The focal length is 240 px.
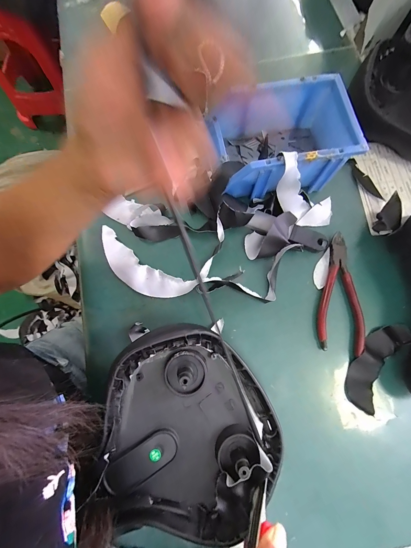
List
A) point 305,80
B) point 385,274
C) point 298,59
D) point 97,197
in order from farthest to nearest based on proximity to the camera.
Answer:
point 298,59 → point 385,274 → point 305,80 → point 97,197

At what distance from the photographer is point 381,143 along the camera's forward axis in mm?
373

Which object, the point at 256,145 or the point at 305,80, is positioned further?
the point at 256,145

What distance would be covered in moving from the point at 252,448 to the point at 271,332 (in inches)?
4.91

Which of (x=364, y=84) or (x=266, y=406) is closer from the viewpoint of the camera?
(x=266, y=406)

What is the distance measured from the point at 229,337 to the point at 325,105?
13.57 inches

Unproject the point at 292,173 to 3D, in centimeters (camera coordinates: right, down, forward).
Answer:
(10.4, -12.0, 28.3)

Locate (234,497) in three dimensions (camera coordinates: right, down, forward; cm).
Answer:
(2.5, 19.6, 20.9)

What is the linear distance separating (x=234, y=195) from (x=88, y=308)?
0.797 ft

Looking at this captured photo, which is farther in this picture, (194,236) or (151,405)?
(194,236)

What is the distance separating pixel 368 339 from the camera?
11.68 inches

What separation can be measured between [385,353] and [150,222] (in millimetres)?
337

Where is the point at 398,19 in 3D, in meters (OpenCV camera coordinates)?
(0.297, -0.393, 0.367)

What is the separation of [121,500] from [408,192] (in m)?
0.51

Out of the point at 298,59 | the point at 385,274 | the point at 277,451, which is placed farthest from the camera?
the point at 298,59

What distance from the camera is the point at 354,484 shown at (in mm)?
257

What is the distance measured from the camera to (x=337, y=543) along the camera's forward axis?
0.25 metres

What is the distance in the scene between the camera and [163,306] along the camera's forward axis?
1.004 ft

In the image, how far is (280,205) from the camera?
12.86 inches

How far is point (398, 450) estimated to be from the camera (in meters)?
0.27

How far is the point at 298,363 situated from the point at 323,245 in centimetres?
15.6

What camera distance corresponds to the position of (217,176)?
30.9 cm

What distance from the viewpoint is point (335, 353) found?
0.29 m
